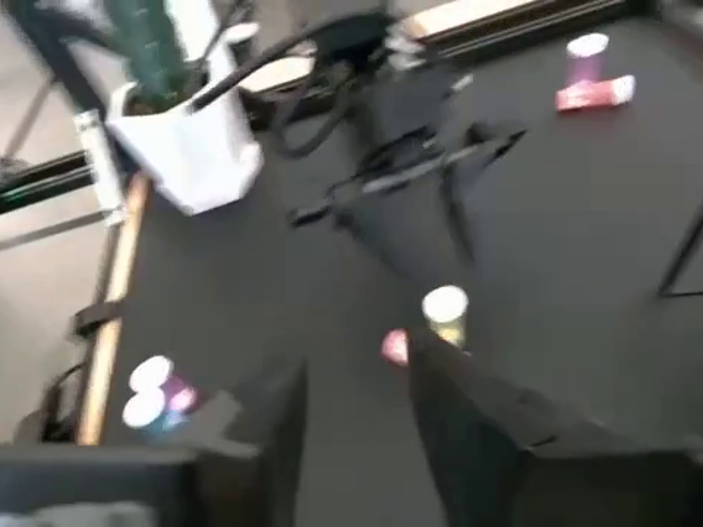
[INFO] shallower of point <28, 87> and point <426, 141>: point <426, 141>
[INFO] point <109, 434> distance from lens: 41.5 cm
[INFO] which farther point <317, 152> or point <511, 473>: point <317, 152>
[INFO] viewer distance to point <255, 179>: 60.1 cm
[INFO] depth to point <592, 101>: 54.3 cm
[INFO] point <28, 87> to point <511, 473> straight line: 405.3 cm
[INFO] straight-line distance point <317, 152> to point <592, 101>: 31.7 cm
